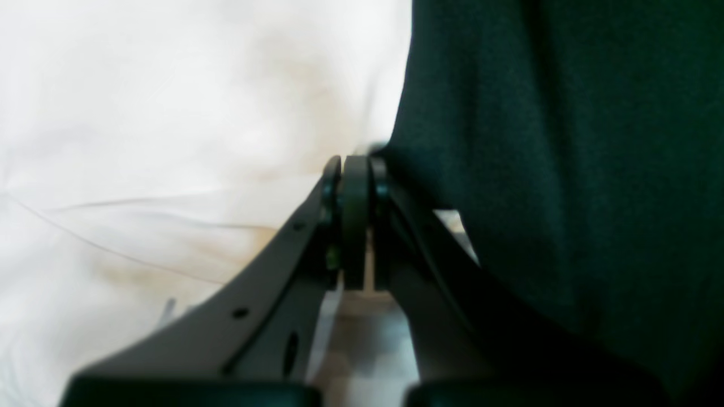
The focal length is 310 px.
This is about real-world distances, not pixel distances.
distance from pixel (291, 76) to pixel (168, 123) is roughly 5.1cm
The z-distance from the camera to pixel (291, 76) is 11.7cm.
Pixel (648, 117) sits 12.3cm from the camera.
